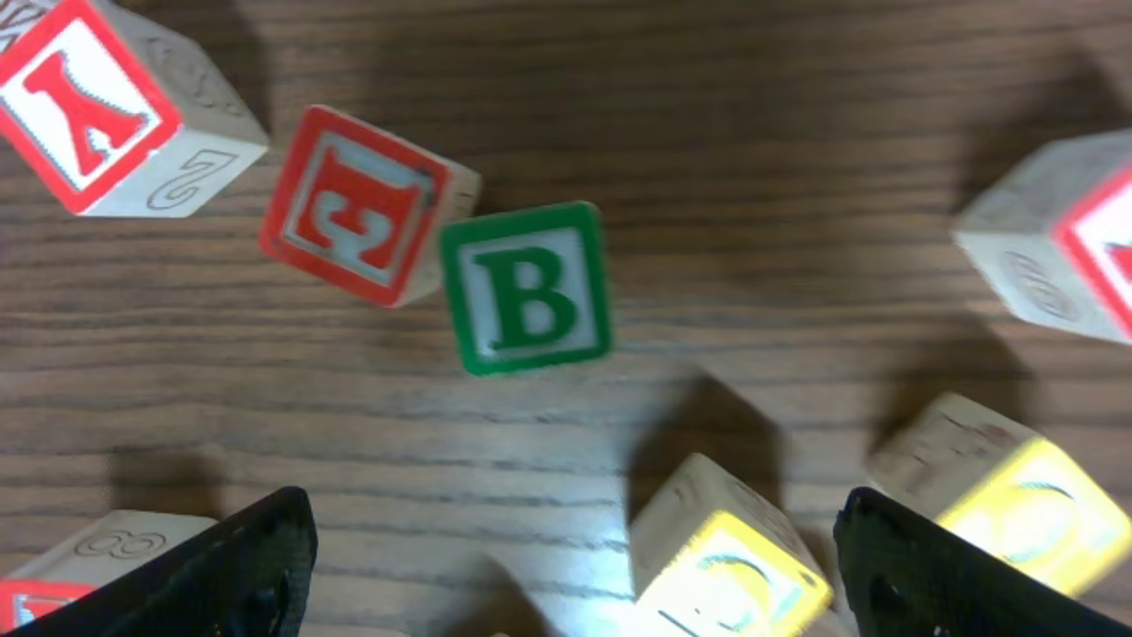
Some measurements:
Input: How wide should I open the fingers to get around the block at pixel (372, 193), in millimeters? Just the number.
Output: 31
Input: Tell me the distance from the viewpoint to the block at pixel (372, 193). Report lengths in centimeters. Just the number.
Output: 10.6
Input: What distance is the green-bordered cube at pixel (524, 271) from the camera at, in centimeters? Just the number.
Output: 10.7
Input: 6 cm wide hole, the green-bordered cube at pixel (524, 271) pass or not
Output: Yes.
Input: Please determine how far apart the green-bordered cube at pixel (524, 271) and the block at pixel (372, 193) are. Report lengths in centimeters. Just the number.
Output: 3.2
